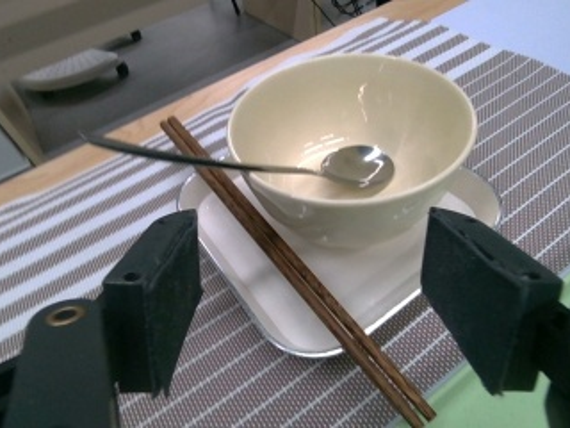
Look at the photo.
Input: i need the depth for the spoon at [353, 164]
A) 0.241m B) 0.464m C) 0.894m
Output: A
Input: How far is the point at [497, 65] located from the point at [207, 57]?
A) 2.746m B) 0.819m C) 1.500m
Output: C
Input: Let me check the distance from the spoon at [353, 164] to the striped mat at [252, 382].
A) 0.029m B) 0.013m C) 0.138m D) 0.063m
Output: C
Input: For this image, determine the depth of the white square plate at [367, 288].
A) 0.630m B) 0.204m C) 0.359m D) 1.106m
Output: B
